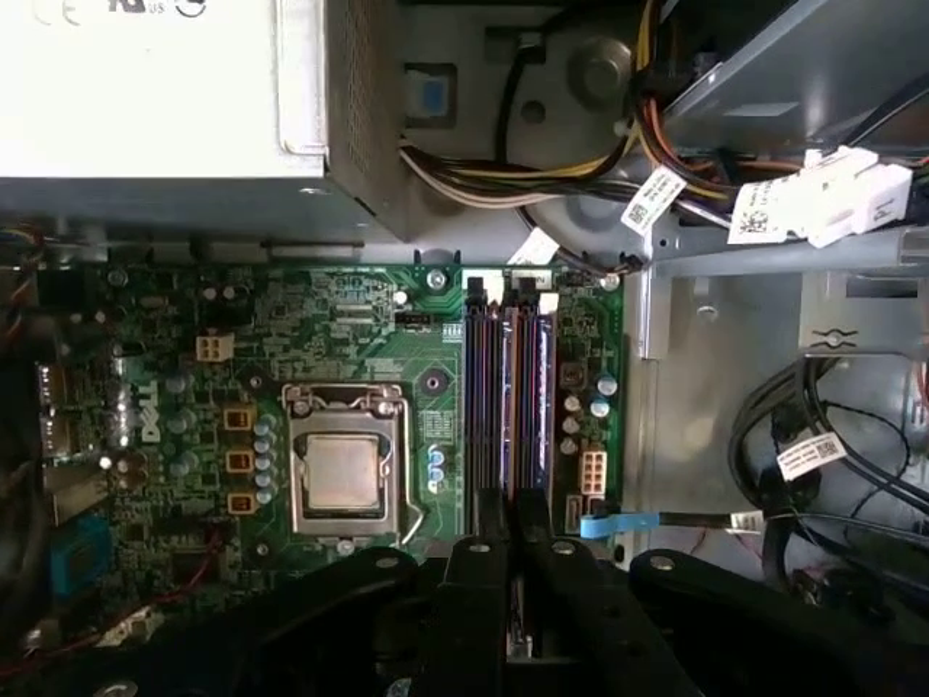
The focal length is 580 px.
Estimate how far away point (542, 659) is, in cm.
8.6
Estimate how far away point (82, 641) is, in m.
0.245
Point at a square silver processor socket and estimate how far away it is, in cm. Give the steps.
Location: (343, 461)
Edge pixels: (343, 434), (343, 510)
Size in pixels = 510 - 434 = 76 px
Real size ≈ 3.3 cm
Distance from the camera = focal length * real size / size in pixels = 580 * 3.3 / 76 = 25.2 cm
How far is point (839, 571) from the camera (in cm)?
25.0
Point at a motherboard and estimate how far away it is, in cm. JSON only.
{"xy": [250, 424], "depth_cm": 24.0}
